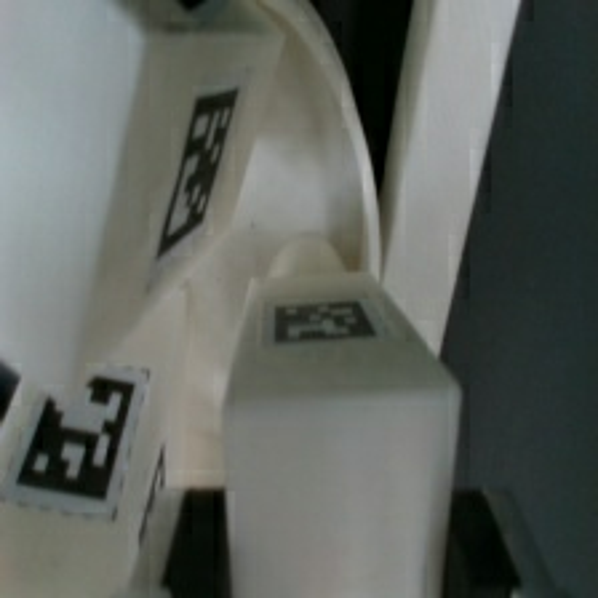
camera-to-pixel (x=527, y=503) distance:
17.6 cm
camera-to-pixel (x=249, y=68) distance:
9.1 cm
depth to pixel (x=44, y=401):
10.6 cm
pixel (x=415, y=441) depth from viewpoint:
6.7 cm
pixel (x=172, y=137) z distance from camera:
6.4 cm
